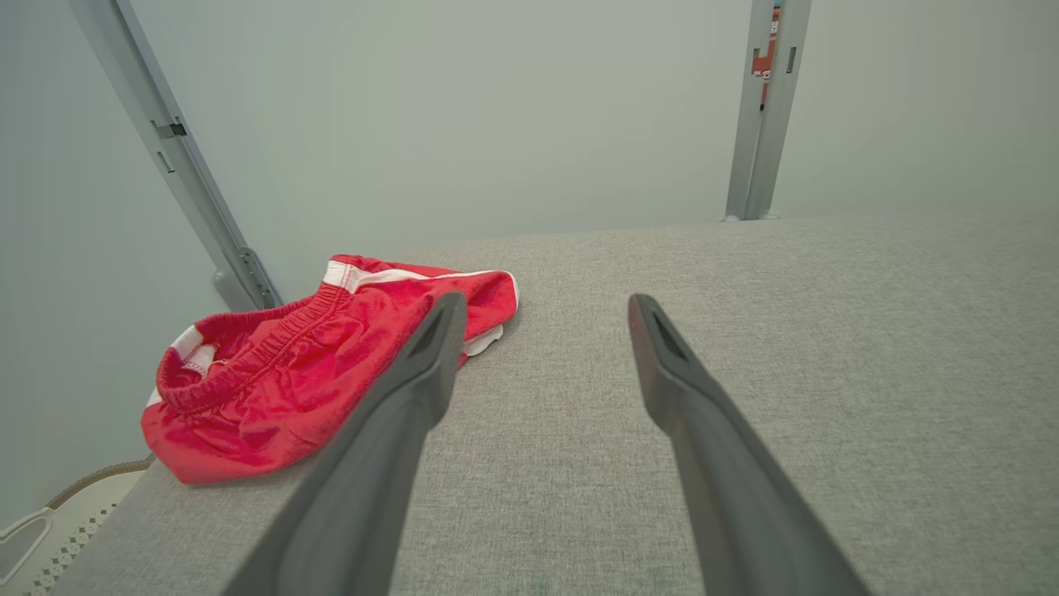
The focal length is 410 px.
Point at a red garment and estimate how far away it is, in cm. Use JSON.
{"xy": [266, 371], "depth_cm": 25.6}
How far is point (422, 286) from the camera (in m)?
0.302
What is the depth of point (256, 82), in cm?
65.2
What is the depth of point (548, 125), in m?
0.652
